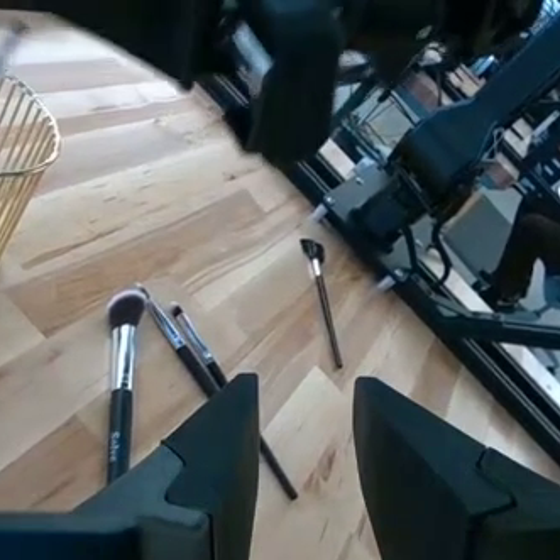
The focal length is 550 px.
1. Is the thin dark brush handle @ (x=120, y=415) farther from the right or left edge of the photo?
Right
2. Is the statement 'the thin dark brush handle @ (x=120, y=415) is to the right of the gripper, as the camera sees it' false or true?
False
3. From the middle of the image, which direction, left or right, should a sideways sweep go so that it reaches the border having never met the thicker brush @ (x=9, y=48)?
Right
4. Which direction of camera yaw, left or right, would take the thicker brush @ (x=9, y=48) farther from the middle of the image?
Right
